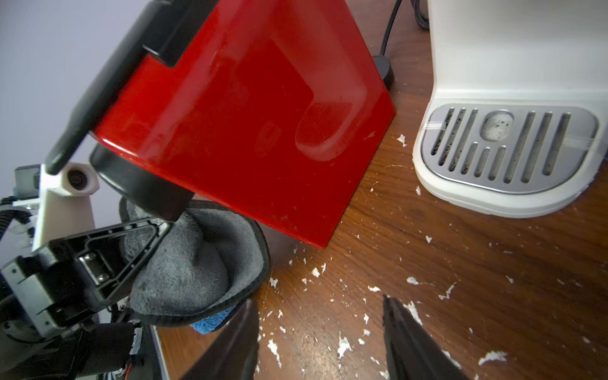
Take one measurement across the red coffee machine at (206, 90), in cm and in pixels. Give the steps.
Physical size ≈ 21.8 cm
Edges: (113, 54), (372, 155)
Size in the image = √((372 − 113)² + (155 − 54)²) = 278 px
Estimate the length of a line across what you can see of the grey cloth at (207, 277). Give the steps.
Physical size ≈ 8.6 cm
Edges: (160, 243), (233, 296)
Size in the image = √((233 − 160)² + (296 − 243)²) = 90 px
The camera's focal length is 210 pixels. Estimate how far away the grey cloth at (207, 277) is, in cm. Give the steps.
Distance from the camera = focal length × physical size ÷ size in the image = 210 × 8.6 ÷ 90 = 20.1 cm
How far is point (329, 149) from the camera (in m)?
0.202
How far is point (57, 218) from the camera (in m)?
0.193
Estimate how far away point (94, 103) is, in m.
0.109
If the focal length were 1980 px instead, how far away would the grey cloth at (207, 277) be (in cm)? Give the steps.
Distance from the camera = focal length × physical size ÷ size in the image = 1980 × 8.6 ÷ 90 = 189.2 cm
